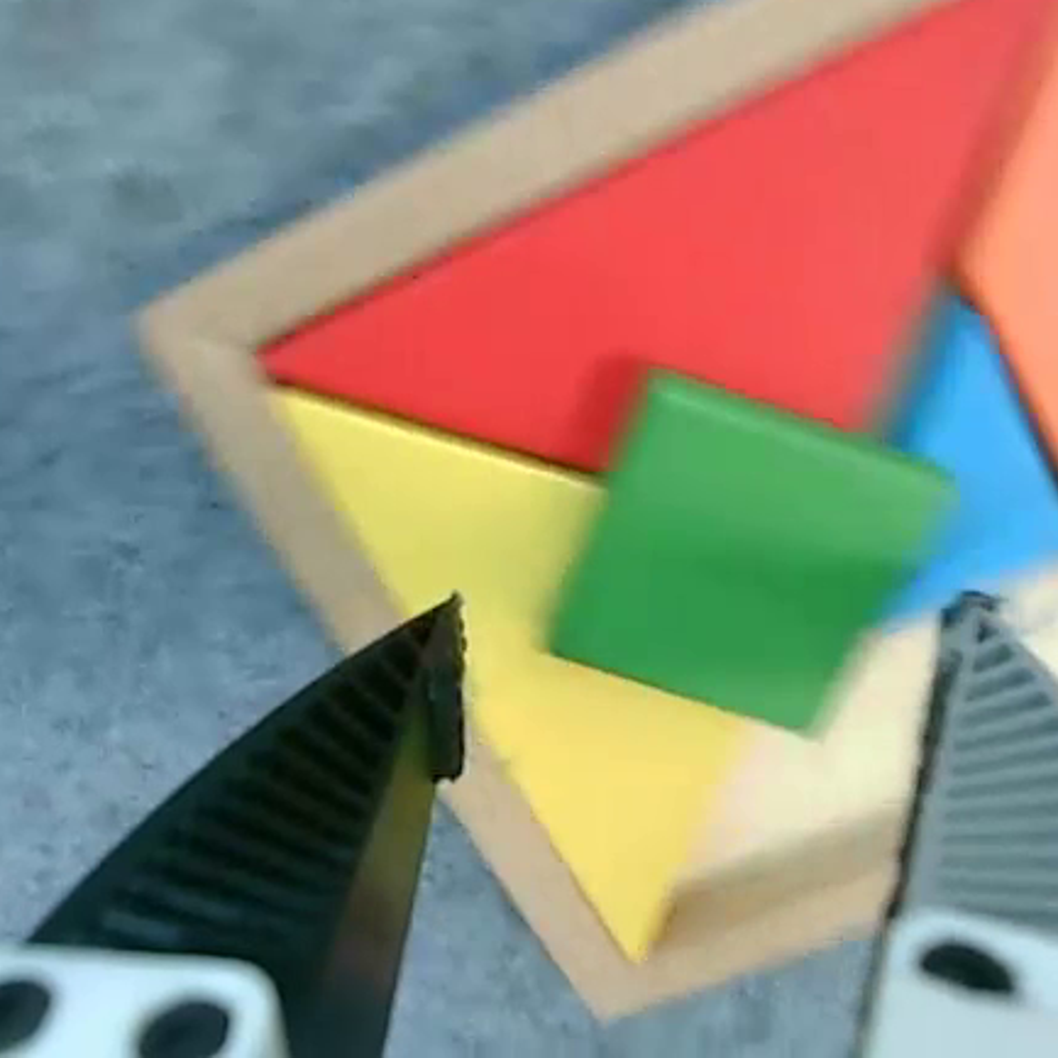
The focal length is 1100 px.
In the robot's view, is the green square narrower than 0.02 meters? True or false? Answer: False.
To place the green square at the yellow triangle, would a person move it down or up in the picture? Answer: down
